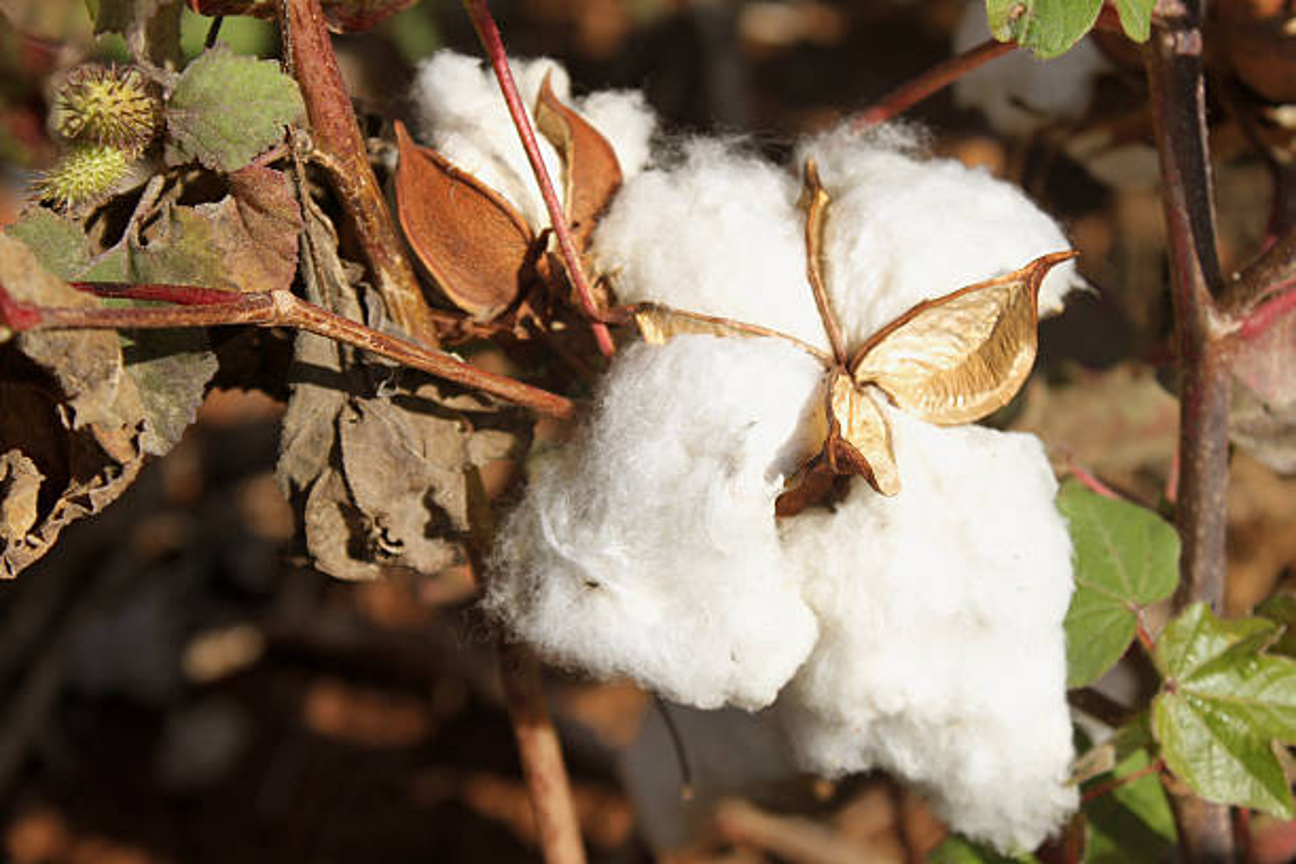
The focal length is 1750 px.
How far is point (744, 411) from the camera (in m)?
0.188
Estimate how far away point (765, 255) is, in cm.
20.1
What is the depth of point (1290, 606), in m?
0.229
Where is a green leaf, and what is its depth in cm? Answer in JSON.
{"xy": [1112, 577], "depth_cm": 23.2}
